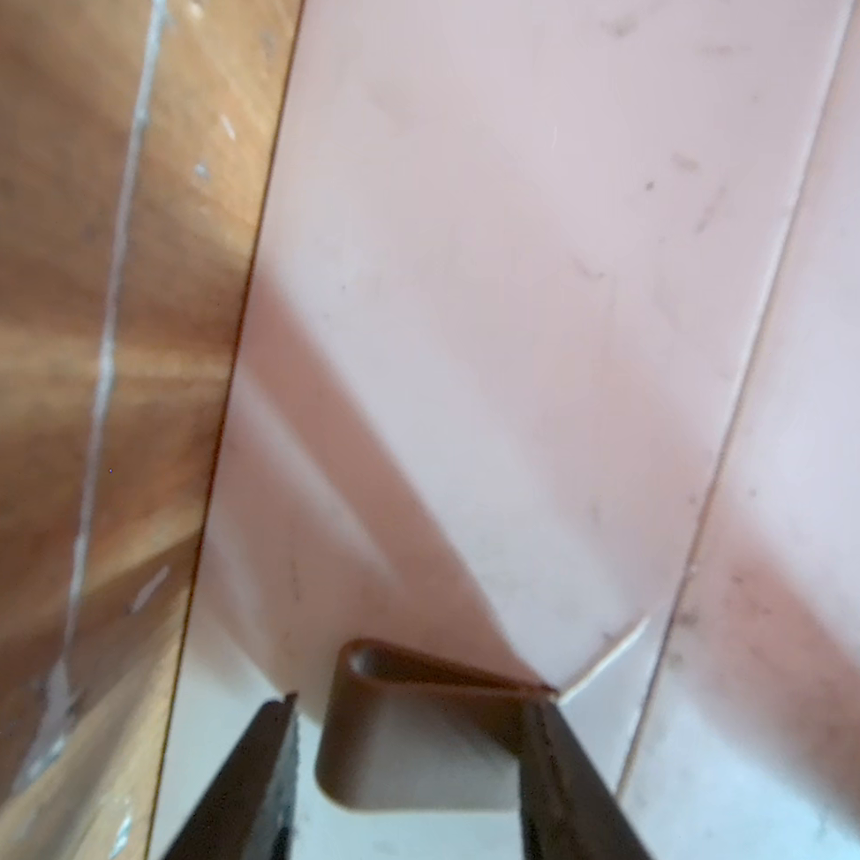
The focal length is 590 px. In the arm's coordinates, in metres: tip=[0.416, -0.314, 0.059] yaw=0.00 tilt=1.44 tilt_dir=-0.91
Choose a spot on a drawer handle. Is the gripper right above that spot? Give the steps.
Drawer handle: at (414, 763)
Going straight down, the gripper lands at: (398, 728)
Offset right in the picture ≈ -0.002 m
Offset up in the picture ≈ 0.007 m (as if seen from straight overhead; perspective puts the point's pixel below the landing spot)
Picture right, in the arm's axes = (cos(yaw), sin(yaw)) = (cos(0.00), sin(0.00)) = (1.000, 0.000)
Picture up, in the arm's axes = (-sin(yaw), cos(yaw)) = (0.000, 1.000)
Move = offset right × picture right + offset up × picture up = -0.002 × (1.000, 0.000) + 0.007 × (0.000, 1.000) = (-0.002, 0.007) m
Target = tip + move = (0.416, -0.314) + (-0.002, 0.007) = (0.414, -0.307) m
Distance to move = √((-0.002)² + 0.007²) = 0.007 m
Lined up (within 0.02 m)? 0.007 < 0.02, so yes
